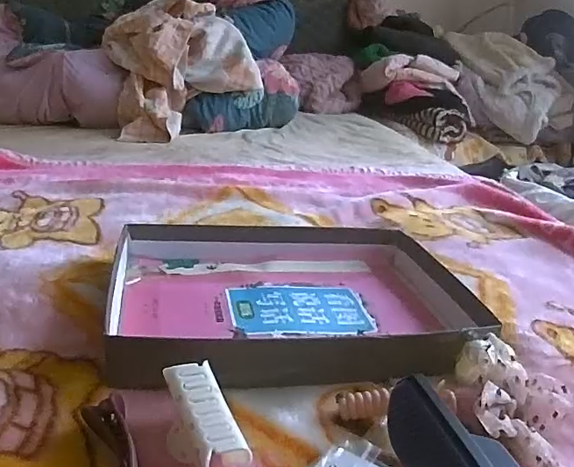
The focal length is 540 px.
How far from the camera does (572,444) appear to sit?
0.326 meters

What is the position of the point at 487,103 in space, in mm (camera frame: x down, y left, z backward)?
(-463, -754, -1853)

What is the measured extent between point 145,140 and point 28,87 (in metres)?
0.441

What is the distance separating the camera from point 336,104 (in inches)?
74.40

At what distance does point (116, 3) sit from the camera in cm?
168.0

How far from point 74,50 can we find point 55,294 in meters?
1.112

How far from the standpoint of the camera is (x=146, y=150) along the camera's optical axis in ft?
3.704

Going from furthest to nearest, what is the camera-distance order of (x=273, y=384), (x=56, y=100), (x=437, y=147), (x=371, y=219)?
(x=437, y=147)
(x=56, y=100)
(x=371, y=219)
(x=273, y=384)

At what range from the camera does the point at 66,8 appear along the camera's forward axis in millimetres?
1921

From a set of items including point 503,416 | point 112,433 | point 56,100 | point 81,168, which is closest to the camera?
point 112,433

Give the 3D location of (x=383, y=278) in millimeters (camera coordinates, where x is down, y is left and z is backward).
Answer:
(46, -102, -563)

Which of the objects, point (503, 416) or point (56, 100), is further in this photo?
point (56, 100)

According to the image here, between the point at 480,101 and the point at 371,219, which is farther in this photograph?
the point at 480,101

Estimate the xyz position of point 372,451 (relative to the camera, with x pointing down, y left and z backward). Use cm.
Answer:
(12.6, -5.5, -29.9)

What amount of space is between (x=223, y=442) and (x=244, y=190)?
21.96 inches

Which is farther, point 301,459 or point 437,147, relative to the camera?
point 437,147

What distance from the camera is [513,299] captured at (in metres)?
0.532

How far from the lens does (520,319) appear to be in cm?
48.6

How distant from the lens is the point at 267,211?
74.2 cm

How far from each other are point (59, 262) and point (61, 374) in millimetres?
198

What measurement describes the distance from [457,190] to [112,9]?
1.359m

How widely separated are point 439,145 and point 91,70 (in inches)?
45.50

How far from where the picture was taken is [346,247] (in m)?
0.592
